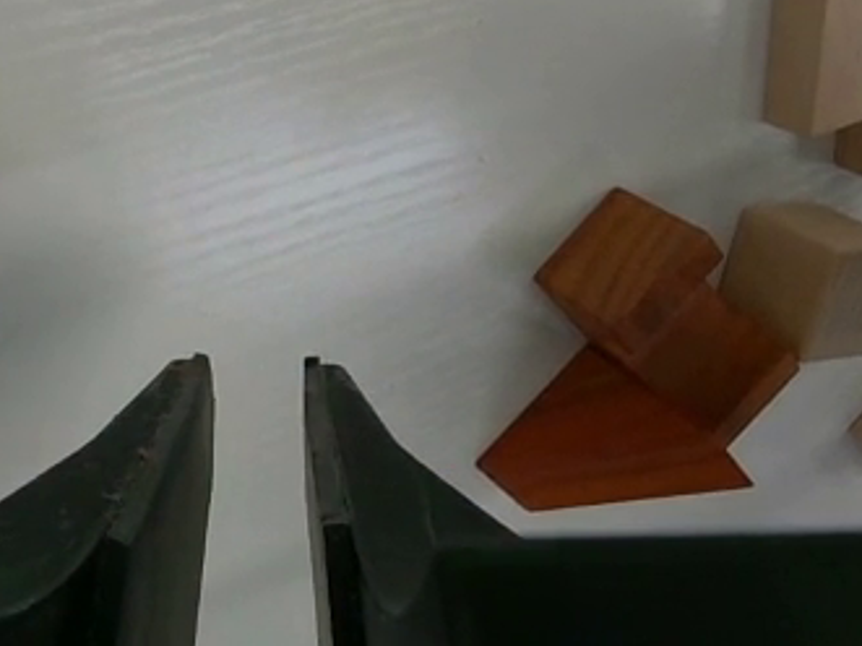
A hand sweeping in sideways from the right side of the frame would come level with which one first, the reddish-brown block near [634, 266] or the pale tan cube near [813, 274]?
the pale tan cube
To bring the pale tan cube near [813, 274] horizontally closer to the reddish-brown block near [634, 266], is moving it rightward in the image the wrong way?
yes
